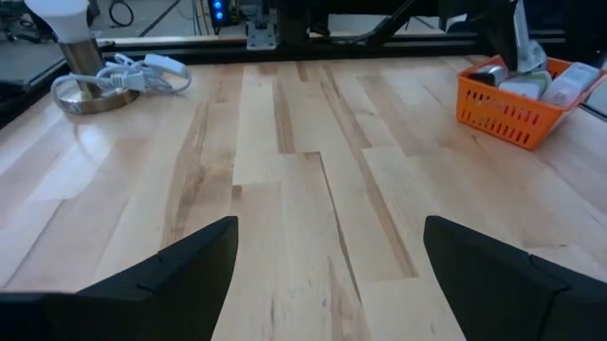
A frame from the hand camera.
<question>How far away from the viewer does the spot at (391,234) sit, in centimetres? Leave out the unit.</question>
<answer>23.6</answer>
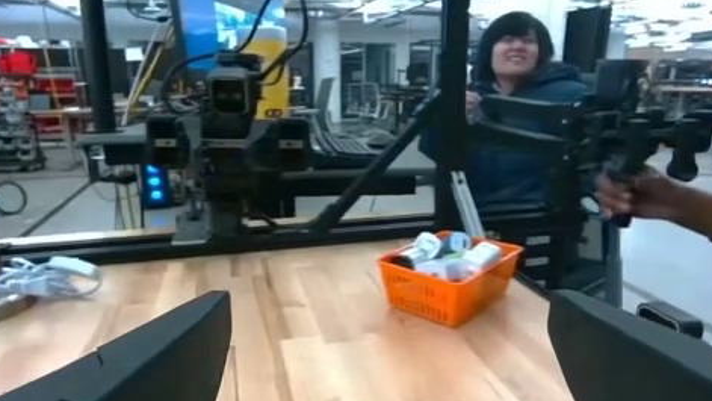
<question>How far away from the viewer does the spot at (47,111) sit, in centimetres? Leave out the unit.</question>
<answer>453.6</answer>
